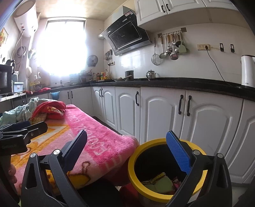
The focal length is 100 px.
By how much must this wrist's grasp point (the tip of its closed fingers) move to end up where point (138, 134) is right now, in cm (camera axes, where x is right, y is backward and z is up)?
(11.7, -81.7, -26.2)

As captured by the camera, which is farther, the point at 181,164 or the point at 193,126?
the point at 193,126

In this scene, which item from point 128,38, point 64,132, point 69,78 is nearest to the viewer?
point 64,132

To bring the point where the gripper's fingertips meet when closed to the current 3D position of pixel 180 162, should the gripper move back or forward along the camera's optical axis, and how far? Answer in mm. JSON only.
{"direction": "back", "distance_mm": 62}

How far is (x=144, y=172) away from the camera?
351 mm

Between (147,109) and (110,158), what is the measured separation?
24.23 inches

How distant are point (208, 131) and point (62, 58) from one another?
268.5cm

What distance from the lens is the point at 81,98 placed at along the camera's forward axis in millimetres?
1663

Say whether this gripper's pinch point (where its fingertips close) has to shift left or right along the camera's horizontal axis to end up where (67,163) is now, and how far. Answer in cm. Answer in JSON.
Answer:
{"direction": "left", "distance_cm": 5.2}

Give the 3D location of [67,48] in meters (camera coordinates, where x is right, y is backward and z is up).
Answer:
(-1.432, -1.755, 1.355)

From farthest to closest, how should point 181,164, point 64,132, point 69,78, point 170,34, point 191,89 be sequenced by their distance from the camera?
point 69,78 > point 170,34 > point 191,89 > point 64,132 > point 181,164

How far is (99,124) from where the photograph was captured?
0.43 meters

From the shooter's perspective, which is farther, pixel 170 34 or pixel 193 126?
pixel 170 34

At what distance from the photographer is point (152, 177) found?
0.36 m

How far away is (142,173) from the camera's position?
0.35 meters

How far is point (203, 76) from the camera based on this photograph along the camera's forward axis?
79.0 cm

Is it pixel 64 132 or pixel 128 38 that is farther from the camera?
pixel 128 38

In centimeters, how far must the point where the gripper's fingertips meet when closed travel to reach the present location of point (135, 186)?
17.0

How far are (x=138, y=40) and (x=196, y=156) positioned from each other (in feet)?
5.12

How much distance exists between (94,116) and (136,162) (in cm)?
170.5

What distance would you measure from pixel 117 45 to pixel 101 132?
1.78 metres

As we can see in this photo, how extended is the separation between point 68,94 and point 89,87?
1.420 ft

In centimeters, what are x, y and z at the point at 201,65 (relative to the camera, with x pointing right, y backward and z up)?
(81.8, -76.9, 41.8)

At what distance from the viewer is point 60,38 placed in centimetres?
158.0

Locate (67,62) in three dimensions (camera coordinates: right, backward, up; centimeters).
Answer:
(-138.9, -182.2, 97.3)

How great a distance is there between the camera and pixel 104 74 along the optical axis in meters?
2.01

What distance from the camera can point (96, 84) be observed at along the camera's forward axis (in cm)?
152.9
